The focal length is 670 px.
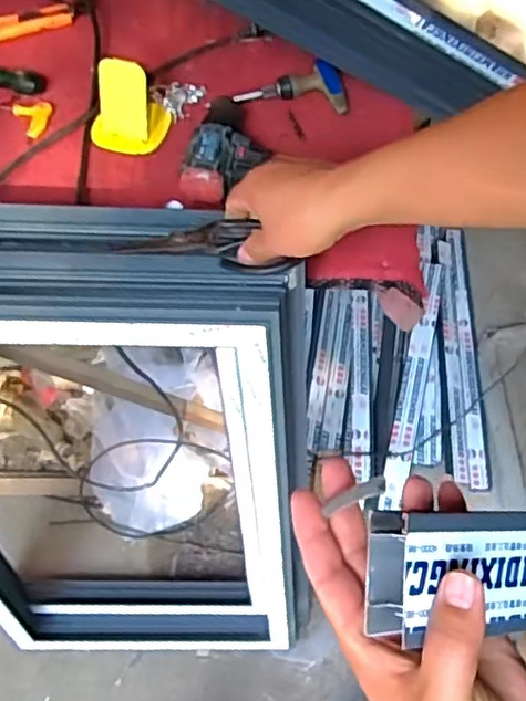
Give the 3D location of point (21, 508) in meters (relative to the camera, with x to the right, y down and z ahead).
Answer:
(-0.510, 0.343, 1.514)

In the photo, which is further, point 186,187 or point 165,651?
point 165,651

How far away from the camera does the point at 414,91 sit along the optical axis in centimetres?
88.1

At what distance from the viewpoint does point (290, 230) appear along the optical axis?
0.556 meters

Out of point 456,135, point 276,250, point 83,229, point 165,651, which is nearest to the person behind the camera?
point 456,135

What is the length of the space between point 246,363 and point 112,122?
0.381 metres

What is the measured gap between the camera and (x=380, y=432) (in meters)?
1.434

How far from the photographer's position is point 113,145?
888mm

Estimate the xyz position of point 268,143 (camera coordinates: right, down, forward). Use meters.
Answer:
(0.011, -0.264, 0.876)

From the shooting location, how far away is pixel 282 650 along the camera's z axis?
127.2 cm

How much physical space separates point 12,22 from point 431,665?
3.324 feet

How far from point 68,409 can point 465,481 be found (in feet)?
2.972

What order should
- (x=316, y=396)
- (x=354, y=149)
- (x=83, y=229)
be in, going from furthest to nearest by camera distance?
1. (x=316, y=396)
2. (x=354, y=149)
3. (x=83, y=229)

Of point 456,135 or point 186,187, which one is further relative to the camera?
point 186,187

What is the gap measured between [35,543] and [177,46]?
40.51 inches

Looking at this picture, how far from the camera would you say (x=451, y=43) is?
93.1 cm

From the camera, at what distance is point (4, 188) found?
0.854 m

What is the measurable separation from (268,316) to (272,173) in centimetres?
16.4

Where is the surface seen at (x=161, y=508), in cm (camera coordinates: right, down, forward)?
(-20.9, 33.6, 144.5)

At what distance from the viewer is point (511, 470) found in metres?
1.427

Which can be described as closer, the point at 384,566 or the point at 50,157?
the point at 384,566

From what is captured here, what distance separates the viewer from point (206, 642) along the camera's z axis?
4.237ft

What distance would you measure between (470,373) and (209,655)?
83.7 centimetres
